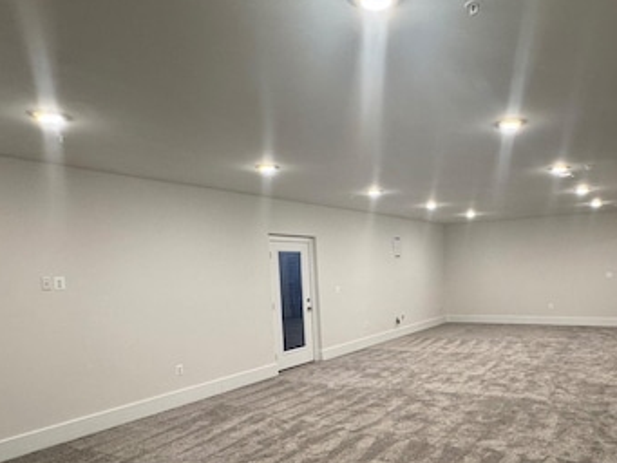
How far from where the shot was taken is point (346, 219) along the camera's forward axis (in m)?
8.26

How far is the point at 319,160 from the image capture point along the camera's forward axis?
466 centimetres

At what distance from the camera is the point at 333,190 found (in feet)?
20.9

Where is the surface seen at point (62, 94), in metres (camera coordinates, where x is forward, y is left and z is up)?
(3.12, 1.32, 0.72)

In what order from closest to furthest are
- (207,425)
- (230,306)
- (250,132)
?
(250,132) < (207,425) < (230,306)

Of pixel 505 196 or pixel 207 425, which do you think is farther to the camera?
pixel 505 196

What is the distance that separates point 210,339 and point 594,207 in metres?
7.27

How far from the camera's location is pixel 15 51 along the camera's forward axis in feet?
8.41

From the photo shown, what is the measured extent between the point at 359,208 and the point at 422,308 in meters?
3.34

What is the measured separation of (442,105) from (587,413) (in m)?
3.22

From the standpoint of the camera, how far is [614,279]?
8.78m

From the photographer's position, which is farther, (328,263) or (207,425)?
(328,263)

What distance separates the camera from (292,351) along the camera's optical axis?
23.4 ft

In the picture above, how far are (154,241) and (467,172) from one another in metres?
3.50

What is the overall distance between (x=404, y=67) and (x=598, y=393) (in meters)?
4.21

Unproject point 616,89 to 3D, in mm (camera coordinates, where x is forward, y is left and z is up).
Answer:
(2642, -1815, 838)

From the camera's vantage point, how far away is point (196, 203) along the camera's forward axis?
6.01 metres

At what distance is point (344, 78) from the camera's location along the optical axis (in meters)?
2.70

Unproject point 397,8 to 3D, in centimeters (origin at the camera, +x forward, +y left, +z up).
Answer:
(199, -37, 86)

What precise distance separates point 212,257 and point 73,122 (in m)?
2.73

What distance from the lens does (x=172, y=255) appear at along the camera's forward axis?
5700 millimetres

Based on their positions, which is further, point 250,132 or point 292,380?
point 292,380

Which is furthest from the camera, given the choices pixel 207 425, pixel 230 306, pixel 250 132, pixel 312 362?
pixel 312 362
